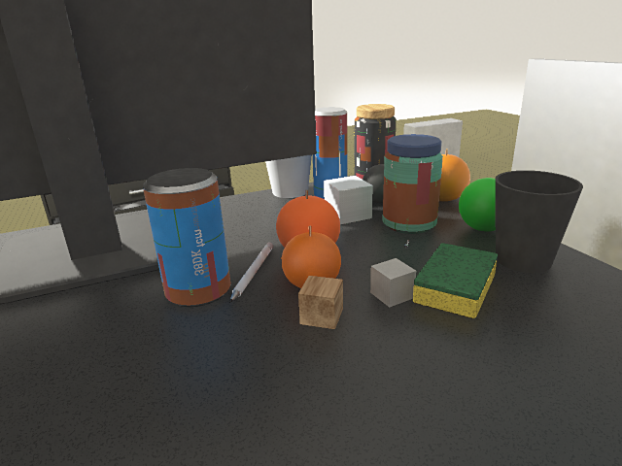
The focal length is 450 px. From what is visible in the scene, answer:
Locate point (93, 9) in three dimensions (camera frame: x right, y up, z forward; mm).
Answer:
(-221, 228, 453)

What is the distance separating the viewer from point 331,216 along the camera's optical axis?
1.603 ft

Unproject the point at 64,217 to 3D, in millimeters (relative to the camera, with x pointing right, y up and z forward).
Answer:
(-271, 17, 490)

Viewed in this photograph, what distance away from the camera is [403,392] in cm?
32.0

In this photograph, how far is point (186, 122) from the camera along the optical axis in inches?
20.89

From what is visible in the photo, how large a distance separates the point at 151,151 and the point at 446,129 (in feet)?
7.970

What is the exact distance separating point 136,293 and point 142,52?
0.261 meters

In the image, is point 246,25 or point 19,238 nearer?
point 246,25

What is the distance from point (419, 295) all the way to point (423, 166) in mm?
176

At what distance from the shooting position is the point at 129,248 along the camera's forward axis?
53.3 cm

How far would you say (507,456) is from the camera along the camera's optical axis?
10.61 inches

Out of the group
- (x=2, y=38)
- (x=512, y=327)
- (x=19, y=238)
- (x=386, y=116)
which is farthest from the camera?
(x=386, y=116)

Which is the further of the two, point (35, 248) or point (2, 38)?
point (35, 248)

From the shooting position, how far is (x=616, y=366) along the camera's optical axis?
336 mm

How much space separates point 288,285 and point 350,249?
0.344 feet

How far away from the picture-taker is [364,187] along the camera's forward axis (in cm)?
58.9

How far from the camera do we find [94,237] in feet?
1.676
